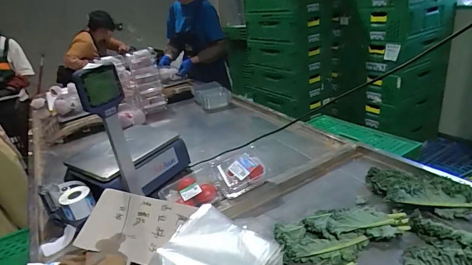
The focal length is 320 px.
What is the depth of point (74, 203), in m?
0.959
